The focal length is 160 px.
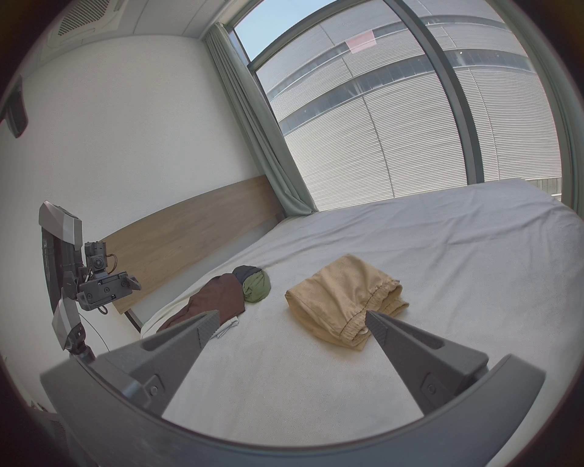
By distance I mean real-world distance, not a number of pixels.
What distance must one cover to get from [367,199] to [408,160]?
425mm

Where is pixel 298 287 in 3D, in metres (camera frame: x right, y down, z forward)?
(0.021, 0.145, 0.415)

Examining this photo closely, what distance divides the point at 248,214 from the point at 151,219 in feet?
2.301

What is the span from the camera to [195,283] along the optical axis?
82.1 cm

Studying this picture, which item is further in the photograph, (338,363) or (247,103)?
(247,103)

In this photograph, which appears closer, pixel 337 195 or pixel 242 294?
pixel 242 294

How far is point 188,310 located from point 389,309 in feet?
2.081

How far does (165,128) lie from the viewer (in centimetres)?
81.2

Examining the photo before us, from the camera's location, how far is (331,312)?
0.300m

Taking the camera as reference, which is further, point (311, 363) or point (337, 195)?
point (337, 195)

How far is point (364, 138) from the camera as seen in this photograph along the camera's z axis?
0.962 m

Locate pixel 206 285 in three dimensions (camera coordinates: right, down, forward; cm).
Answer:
(-36.2, 21.9, 60.4)

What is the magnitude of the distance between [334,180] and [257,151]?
707mm

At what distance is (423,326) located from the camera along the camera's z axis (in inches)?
8.37

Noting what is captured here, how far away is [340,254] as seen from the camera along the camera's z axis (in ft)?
1.914

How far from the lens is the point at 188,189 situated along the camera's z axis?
3.083ft

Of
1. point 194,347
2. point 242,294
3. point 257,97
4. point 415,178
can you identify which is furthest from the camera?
point 257,97

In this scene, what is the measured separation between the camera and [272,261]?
741mm

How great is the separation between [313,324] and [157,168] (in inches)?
47.33

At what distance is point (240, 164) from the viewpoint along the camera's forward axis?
127.7 cm

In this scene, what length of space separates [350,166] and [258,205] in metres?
0.811

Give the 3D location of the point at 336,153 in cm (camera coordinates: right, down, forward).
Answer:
(35.5, -62.4, 110.9)

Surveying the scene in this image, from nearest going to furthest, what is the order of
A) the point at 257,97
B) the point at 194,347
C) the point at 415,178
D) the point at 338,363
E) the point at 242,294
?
the point at 194,347 < the point at 338,363 < the point at 242,294 < the point at 415,178 < the point at 257,97
